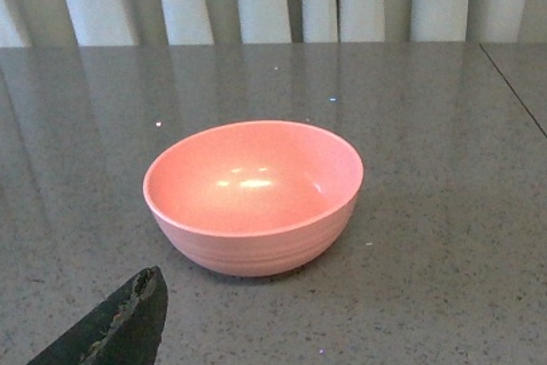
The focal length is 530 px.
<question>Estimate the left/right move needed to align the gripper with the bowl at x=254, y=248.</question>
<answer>left by 4.4cm</answer>
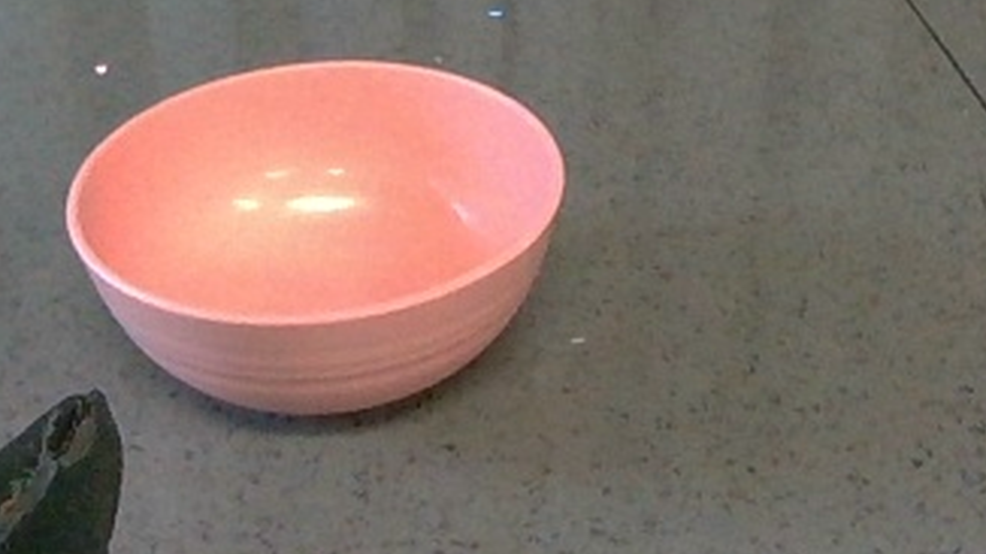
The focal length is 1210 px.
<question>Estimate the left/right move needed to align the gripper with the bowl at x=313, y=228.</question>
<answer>left by 6.0cm</answer>
